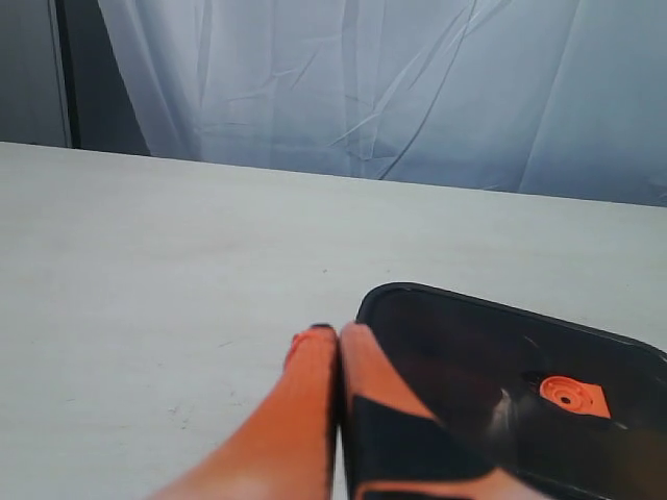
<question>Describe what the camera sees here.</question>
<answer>The view looks across a pale tabletop toward a hanging, wrinkled plastic-like sheet in the background. A black tray-like container with a small orange item in it sits on the right. Orange and black gripper fingers reach in from the bottom of the picture.</answer>
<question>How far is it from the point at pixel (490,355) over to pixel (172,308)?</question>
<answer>0.249 m</answer>
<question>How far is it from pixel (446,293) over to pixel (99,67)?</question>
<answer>0.829 m</answer>
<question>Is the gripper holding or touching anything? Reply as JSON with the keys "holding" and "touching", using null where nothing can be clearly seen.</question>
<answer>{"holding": null, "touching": null}</answer>
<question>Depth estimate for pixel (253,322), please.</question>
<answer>0.417 m</answer>
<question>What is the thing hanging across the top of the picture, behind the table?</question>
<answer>It is a wrinkled, pale bluish-grey sheet that looks like plastic.</answer>
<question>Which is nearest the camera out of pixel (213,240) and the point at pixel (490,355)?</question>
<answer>the point at pixel (490,355)</answer>
